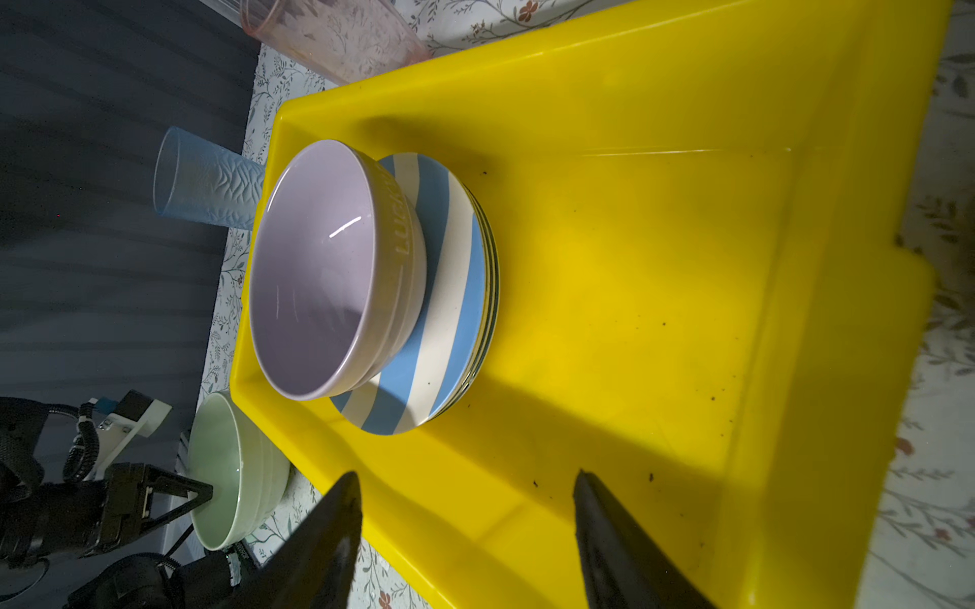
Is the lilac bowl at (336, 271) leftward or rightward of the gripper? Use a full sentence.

Horizontally, the lilac bowl at (336, 271) is offset from the gripper to the left.

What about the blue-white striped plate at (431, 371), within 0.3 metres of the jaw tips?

yes

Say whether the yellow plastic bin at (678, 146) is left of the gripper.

no

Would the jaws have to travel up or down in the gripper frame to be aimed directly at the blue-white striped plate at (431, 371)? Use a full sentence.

To aim directly at the blue-white striped plate at (431, 371), the end effector must shift, in its own frame, down.

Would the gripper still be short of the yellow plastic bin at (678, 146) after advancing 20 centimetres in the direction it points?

no

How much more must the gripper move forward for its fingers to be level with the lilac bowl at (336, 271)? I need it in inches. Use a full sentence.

Looking down the gripper's axis, the fingertips are behind the lilac bowl at (336, 271) by 7.8 inches.

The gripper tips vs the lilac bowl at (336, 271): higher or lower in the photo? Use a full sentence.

The gripper tips are lower in the photo.

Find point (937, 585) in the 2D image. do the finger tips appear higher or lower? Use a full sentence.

In the 2D image, the finger tips appear higher than point (937, 585).

